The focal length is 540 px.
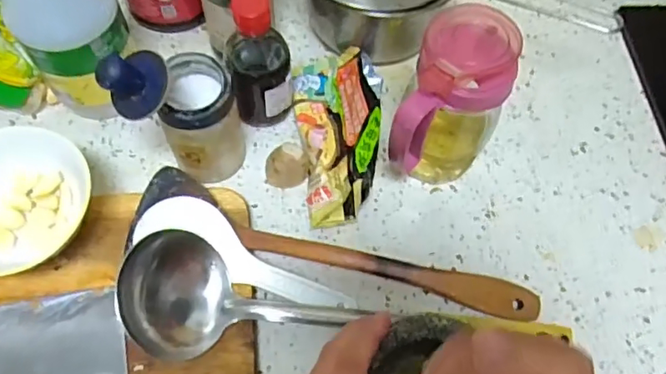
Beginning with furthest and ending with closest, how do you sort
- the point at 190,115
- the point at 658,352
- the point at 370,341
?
the point at 658,352 → the point at 190,115 → the point at 370,341

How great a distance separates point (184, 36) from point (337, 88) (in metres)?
0.18

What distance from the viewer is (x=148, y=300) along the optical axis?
38.1cm

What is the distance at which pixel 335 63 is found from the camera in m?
0.57

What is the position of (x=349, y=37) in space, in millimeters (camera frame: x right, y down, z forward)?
(17, -154, 555)

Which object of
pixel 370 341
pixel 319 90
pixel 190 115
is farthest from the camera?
pixel 319 90

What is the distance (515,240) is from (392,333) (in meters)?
0.21

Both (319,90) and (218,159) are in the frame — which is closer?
(218,159)

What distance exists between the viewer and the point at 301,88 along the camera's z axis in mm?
549

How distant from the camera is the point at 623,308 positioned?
1.575 feet

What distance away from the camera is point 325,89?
1.802 ft

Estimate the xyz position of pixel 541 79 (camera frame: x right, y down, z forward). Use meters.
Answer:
(0.226, -0.116, 0.587)

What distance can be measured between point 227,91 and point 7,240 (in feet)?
0.71

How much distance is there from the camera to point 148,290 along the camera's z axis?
38.4cm

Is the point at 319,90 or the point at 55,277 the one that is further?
the point at 319,90

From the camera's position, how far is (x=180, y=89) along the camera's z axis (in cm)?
44.5

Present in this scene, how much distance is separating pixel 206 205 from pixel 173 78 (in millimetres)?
108

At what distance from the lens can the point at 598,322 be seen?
47.0cm

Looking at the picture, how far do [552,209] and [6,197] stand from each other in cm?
48.1

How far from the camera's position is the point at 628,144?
1.822ft

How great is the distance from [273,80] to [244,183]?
0.329 ft

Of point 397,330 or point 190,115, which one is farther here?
point 190,115

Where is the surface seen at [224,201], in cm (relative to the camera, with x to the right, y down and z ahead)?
(-9.6, 1.3, 48.2)
